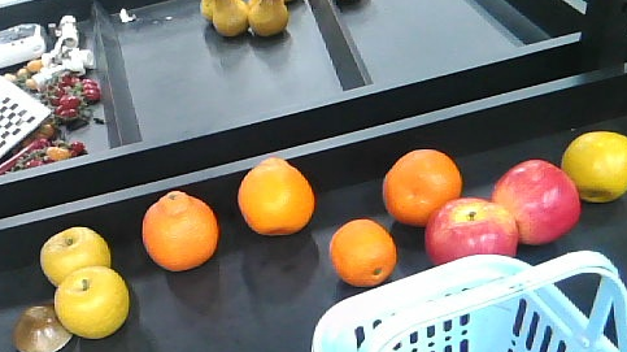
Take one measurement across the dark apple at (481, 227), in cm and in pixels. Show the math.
Real span ≈ 9.0 cm
Edge pixels: (425, 234), (515, 223)
Span in pixels = √((515 - 425)² + (234 - 223)²) = 91 px
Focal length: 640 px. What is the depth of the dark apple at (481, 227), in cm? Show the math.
Distance = focal length × real span / span in pixels = 640 × 9.0 / 91 = 63.3 cm
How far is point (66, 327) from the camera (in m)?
0.714
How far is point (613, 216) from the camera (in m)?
0.748
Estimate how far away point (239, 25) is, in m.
1.219
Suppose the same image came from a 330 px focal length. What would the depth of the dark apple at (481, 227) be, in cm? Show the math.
Distance = focal length × real span / span in pixels = 330 × 9.0 / 91 = 32.6 cm
